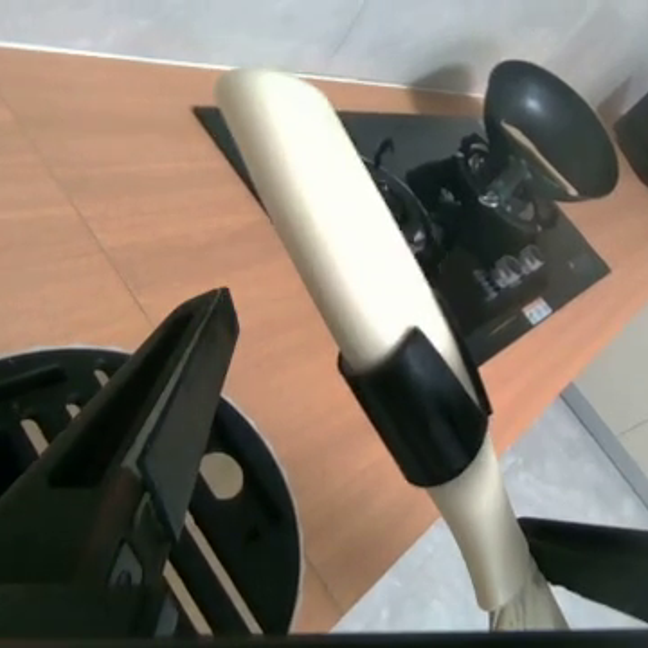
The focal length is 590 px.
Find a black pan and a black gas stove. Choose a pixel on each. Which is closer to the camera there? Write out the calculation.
Black pan: at (535, 105), depth: about 100.9 cm
Black gas stove: at (508, 260), depth: about 86.4 cm
Comparison: 86.4 < 100.9
Closer: black gas stove
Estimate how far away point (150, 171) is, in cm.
57.1
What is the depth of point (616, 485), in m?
2.14
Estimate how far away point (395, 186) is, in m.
0.77
